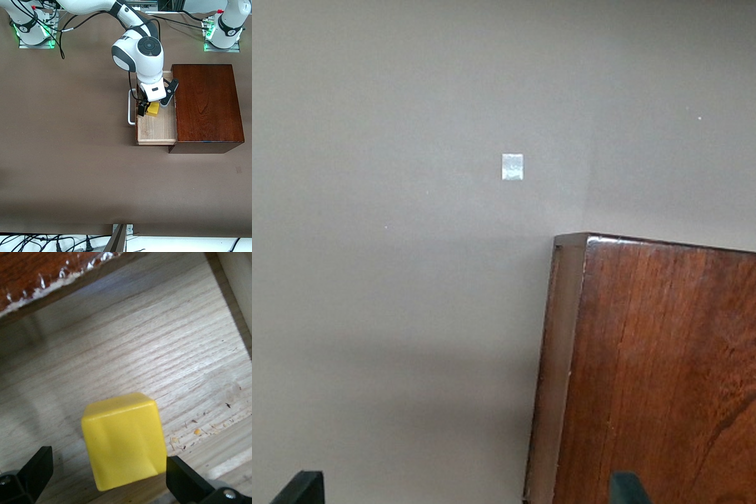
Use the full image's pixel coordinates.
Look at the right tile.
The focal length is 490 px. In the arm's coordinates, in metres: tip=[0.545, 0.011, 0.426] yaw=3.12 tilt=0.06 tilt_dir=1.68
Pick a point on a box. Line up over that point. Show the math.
Box: at (709, 414)
Spot straight below the gripper: (487, 304)
Gap right in the image ≈ 0.183 m
Gap up in the image ≈ -0.064 m
Image right, in the arm's axes = (cos(yaw), sin(yaw)) = (cos(3.12), sin(3.12)) = (-1.000, 0.022)
Image up, in the arm's axes = (-sin(yaw), cos(yaw)) = (-0.022, -1.000)
Move = gap right · image right + gap up · image up = 0.183 · (-1.000, 0.022) + (-0.064) · (-0.022, -1.000) = (-0.182, 0.068) m
Target = tip + move = (0.545, 0.011) + (-0.182, 0.068) = (0.363, 0.079) m
Length of the move = √((-0.182)² + 0.068²) = 0.194 m
Lined up to begin with (within 0.02 m)? 0.194 ≥ 0.02, so no
